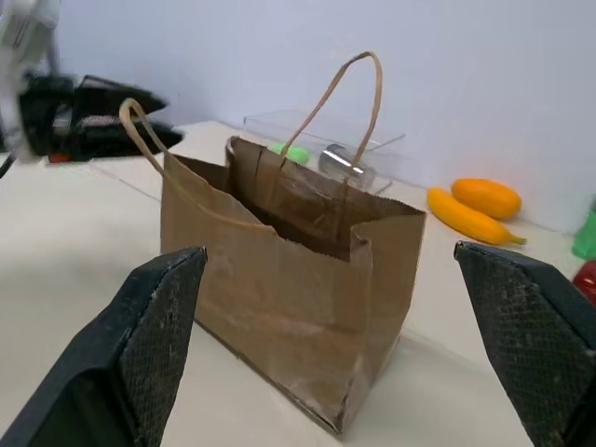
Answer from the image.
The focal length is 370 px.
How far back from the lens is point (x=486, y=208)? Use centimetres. Roughly 60.3 centimetres from the viewpoint.
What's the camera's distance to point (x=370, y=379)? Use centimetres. About 25.8 centimetres from the camera.
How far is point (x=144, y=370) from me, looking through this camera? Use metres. Close to 0.064 metres.
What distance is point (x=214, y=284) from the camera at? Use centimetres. Looks like 28.1 centimetres.
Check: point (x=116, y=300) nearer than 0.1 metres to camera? Yes.
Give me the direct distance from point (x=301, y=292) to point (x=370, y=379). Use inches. My estimate is 3.5 inches.
